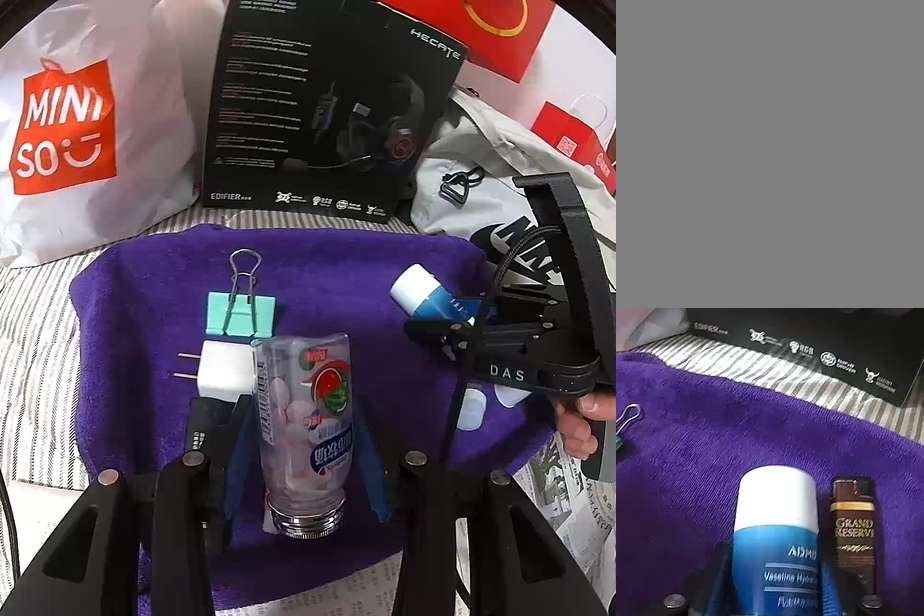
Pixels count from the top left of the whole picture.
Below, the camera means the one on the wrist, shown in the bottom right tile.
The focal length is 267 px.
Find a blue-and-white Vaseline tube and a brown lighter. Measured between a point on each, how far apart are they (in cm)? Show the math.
Blue-and-white Vaseline tube: pixel (776, 561), depth ≈ 9.3 cm
Brown lighter: pixel (854, 531), depth ≈ 12.3 cm
Gap in the image plane ≈ 3.8 cm
Depth gap = 12.3 - 9.3 = 3.0 cm
Distance = √(gap in the image plane² + depth gap²) = √(3.8² + 3.0²) = 4.8 cm
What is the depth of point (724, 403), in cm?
14.7
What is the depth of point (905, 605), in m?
0.112
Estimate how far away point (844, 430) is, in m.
0.130
